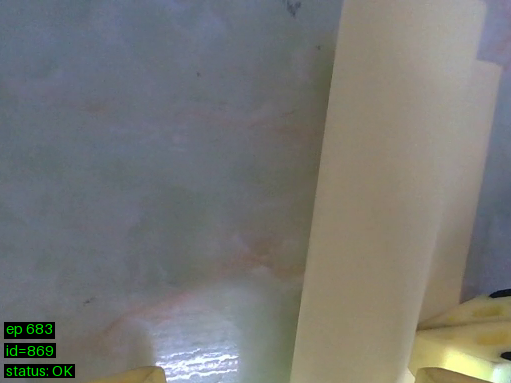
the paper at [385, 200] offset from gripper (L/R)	right 1.0 in
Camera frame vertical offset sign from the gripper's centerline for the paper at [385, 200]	up
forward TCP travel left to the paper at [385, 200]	1.3 in
